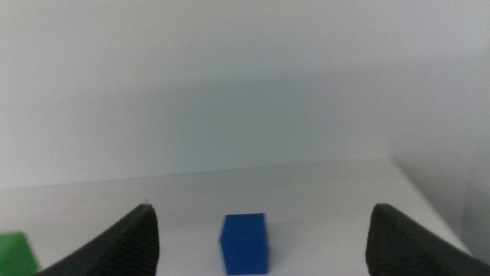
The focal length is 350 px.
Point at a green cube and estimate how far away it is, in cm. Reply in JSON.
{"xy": [17, 255], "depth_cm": 34.0}
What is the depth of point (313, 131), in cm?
64.6
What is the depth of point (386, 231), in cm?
10.4
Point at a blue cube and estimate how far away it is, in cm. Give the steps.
Pixel: (245, 243)
Endpoints: (221, 245), (267, 243)
Size in pixels = √((267 − 221)² + (245 − 243)²) = 46 px
True size ≈ 5.2 cm
Distance = focal length × true size / size in pixels = 350 × 5.2 / 46 = 39.6 cm
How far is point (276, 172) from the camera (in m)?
0.656
